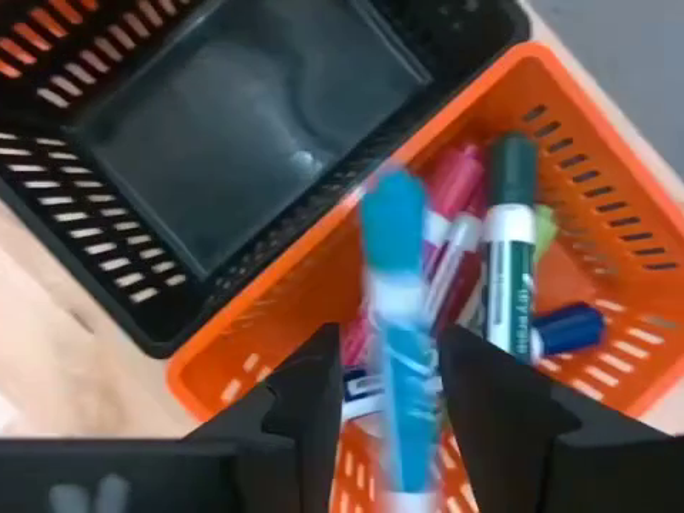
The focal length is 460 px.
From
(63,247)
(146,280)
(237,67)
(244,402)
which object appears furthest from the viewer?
(237,67)

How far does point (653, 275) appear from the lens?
166 mm

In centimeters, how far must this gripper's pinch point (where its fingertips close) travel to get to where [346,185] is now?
5.7

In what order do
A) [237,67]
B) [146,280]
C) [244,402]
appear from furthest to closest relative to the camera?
[237,67]
[146,280]
[244,402]

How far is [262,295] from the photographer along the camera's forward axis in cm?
13.9

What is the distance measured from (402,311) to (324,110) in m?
0.101

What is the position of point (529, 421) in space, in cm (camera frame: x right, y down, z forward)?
(2.6, 2.3, 6.3)

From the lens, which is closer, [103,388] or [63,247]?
[63,247]

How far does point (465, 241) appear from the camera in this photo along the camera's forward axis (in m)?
0.170

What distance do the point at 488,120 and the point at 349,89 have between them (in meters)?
0.059

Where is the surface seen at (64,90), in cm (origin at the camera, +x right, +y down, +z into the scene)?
(-10.3, -6.2, 17.1)

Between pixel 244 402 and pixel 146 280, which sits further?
pixel 146 280

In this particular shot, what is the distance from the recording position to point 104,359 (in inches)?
7.57

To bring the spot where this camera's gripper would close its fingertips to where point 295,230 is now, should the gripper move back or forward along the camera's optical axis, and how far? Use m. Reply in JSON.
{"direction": "forward", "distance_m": 0.040}

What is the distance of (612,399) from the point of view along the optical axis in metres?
0.152

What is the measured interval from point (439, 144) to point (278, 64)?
3.06 inches

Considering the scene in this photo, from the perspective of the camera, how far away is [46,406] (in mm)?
192

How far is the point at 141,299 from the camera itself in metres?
0.148

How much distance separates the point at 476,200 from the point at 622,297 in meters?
0.074

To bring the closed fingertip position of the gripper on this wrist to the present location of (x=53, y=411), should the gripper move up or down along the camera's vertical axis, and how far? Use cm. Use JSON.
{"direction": "down", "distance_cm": 4.6}

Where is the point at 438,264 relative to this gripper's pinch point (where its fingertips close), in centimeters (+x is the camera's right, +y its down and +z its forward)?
(2.4, -1.6, 6.1)

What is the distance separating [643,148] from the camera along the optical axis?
0.199 meters

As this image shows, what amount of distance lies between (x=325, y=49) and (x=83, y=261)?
122 millimetres

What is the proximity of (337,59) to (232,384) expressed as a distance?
13.3 cm

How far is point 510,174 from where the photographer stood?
6.18 inches

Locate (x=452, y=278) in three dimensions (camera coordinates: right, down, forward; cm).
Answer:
(4.1, 0.8, 17.1)

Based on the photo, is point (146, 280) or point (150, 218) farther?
point (150, 218)
